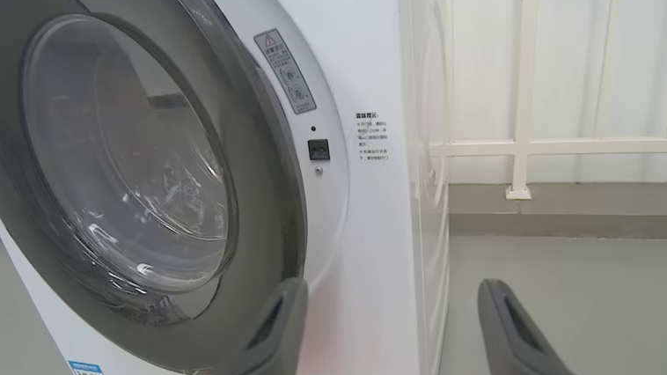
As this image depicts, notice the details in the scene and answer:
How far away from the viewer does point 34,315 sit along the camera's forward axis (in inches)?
48.19

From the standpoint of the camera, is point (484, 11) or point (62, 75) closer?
point (62, 75)

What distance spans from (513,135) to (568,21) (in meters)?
0.353

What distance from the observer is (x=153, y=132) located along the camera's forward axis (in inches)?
22.90

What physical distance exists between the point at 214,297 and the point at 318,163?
0.210 metres

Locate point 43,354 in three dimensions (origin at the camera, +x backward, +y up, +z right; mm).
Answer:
(-1035, -399, -695)

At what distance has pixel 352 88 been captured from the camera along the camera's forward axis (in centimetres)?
43.9

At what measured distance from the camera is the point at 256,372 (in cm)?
8.0

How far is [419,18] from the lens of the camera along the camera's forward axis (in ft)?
1.592

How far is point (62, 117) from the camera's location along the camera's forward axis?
602 mm

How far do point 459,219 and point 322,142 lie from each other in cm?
94.4

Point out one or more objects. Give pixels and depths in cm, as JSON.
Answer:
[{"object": "latch socket", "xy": [319, 149], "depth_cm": 48.9}]

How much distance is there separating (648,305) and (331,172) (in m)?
0.848

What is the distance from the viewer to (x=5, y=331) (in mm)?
1169

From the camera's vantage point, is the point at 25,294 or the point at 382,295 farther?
the point at 25,294

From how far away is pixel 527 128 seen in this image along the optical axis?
1.288 meters

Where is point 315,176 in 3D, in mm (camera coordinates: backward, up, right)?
(-501, 11, -21)
